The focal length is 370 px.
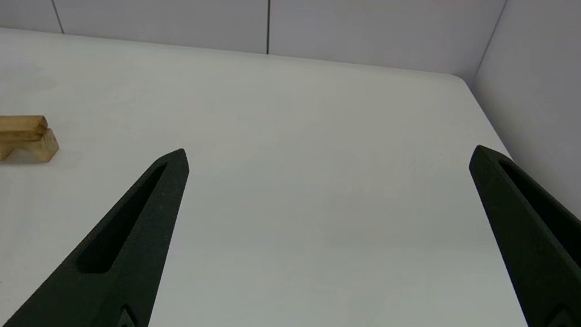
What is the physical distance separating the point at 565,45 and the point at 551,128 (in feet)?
0.327

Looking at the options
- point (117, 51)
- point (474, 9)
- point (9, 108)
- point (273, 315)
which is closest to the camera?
point (273, 315)

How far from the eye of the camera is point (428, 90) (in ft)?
2.013

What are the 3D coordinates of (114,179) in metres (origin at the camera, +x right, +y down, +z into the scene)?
(-0.186, 0.018, 0.387)

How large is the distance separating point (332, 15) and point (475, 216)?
15.78 inches

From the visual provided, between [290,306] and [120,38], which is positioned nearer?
[290,306]

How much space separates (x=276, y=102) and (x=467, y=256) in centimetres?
33.0

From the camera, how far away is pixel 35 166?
1.301 feet

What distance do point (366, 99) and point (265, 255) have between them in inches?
13.41

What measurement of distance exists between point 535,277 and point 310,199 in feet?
0.980

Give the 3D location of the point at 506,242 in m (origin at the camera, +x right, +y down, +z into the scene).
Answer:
(0.059, 0.022, 0.099)

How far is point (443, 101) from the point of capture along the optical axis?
588 mm

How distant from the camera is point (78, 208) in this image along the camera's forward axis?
35.1 cm

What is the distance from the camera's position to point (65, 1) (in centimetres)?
64.0

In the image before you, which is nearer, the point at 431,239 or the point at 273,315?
the point at 273,315

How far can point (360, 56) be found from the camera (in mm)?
654

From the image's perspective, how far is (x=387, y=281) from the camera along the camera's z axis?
304 mm

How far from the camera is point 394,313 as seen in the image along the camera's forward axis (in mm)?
281

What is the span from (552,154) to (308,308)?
0.358m

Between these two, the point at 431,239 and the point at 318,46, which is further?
the point at 318,46

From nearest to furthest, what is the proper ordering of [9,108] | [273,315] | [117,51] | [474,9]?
[273,315]
[9,108]
[474,9]
[117,51]

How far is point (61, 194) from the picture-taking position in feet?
1.199

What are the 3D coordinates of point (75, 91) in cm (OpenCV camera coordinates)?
(-31.2, -10.4, 53.4)
